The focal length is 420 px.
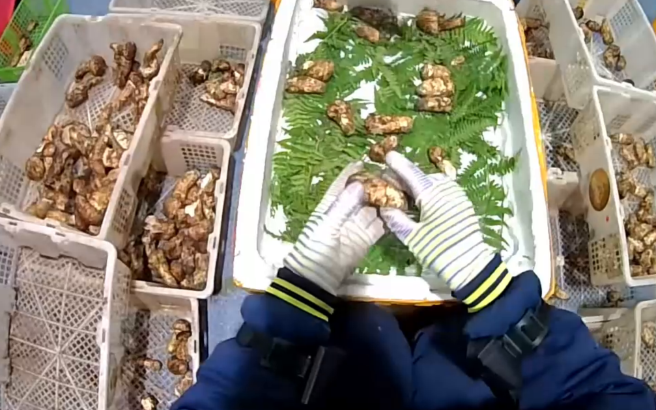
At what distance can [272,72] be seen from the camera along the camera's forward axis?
2.063ft

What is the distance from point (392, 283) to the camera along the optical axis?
0.523 metres

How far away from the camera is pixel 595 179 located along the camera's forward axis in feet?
2.702

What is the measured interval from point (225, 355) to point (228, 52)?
978mm

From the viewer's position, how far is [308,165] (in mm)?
676

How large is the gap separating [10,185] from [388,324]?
33.88 inches

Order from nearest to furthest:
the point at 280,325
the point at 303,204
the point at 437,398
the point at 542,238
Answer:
the point at 280,325
the point at 437,398
the point at 542,238
the point at 303,204

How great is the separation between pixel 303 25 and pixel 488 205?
0.467 metres

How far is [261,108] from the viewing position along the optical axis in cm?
60.1

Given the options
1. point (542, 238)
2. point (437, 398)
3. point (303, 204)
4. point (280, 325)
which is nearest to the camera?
point (280, 325)

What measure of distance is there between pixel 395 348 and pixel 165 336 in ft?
2.010

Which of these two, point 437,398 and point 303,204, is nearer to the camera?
point 437,398

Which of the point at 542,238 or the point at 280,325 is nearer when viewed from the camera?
the point at 280,325

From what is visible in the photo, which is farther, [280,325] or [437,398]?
[437,398]

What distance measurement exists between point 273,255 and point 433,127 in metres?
0.348

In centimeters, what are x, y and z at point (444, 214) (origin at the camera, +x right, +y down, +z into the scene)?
(12.3, 1.1, 43.0)

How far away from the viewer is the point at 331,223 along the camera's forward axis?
442mm

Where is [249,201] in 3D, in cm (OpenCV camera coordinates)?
(-10.5, -0.4, 55.4)

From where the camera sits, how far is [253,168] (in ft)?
1.875

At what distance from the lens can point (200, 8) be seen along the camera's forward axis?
3.973 ft

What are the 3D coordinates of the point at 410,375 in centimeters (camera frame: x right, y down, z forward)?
(11.2, 24.0, 54.2)

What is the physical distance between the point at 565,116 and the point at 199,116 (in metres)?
1.107

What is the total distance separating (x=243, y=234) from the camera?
1.777 feet
